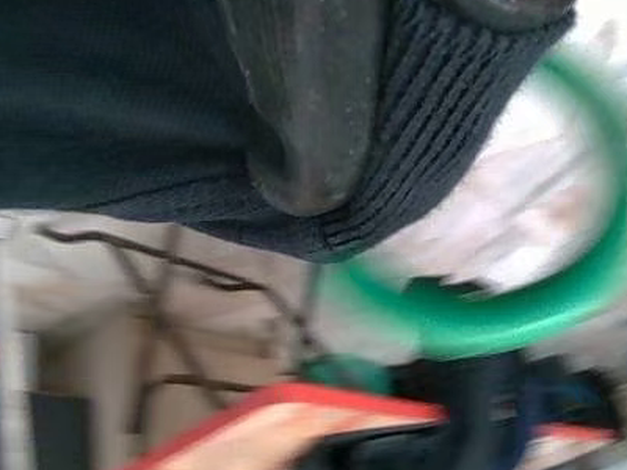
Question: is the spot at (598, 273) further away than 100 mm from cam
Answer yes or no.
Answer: no

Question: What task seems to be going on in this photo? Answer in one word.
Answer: Grasping

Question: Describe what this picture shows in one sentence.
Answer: A dark gripper finger presses against dark ribbed fabric, with a blurry green ring, a red-edged object and thin dark metal bars in a cluttered background.

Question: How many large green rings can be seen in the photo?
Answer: Just one

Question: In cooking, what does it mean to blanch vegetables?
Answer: Boil briefly, then chill in ice water

